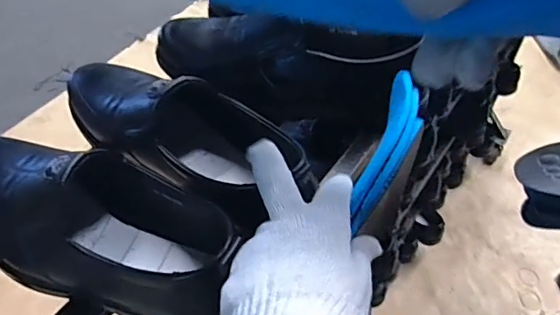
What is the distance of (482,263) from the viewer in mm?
1497

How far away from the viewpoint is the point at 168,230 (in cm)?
39.9

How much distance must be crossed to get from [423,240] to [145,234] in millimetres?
1163

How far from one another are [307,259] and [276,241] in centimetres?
2.3

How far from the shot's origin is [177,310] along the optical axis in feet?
1.176

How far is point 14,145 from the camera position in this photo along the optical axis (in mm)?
441

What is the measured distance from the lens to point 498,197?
160.4cm

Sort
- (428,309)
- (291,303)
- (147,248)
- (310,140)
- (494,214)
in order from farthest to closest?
(494,214) → (428,309) → (310,140) → (147,248) → (291,303)

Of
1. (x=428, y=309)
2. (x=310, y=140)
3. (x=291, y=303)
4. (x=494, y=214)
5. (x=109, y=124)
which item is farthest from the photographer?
(x=494, y=214)

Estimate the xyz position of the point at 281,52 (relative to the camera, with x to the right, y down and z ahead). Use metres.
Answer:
(0.001, -0.100, 0.471)

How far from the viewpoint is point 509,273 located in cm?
147.7

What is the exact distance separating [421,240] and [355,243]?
1184mm

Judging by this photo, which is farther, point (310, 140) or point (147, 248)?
point (310, 140)

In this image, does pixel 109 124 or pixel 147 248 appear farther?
pixel 109 124

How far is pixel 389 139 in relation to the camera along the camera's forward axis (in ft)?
1.169

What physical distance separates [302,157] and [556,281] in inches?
54.95

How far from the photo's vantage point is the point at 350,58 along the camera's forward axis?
0.463 m

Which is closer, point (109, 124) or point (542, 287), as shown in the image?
point (109, 124)

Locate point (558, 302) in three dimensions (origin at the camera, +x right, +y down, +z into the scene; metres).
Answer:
(0.799, 0.415, 1.417)

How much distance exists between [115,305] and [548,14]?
0.332m

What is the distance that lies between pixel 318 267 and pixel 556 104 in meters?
1.938

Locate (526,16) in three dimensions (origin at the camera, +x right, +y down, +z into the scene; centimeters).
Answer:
(11.4, -6.6, 22.9)

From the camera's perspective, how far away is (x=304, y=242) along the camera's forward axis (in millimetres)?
280
